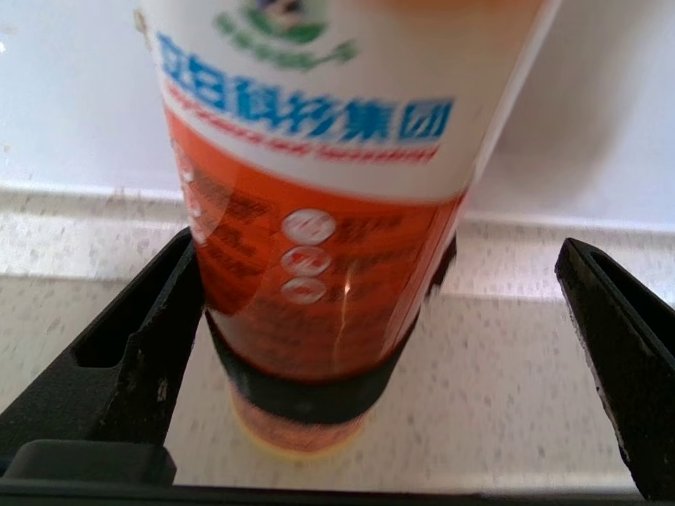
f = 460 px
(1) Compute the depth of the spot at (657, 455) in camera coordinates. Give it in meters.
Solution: approx. 0.078 metres
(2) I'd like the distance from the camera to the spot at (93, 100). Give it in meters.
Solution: approx. 0.163 metres
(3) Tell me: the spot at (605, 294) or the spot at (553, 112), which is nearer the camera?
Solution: the spot at (605, 294)
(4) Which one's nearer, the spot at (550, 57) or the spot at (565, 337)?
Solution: the spot at (550, 57)
